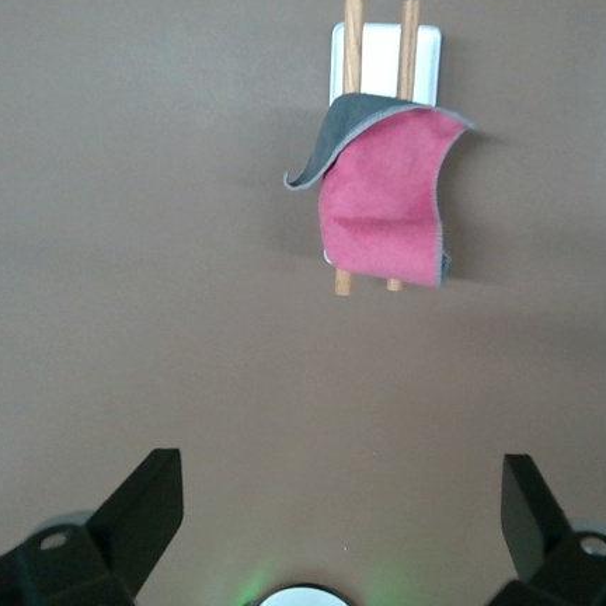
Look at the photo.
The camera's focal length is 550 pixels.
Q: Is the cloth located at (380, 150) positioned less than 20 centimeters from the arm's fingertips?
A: no
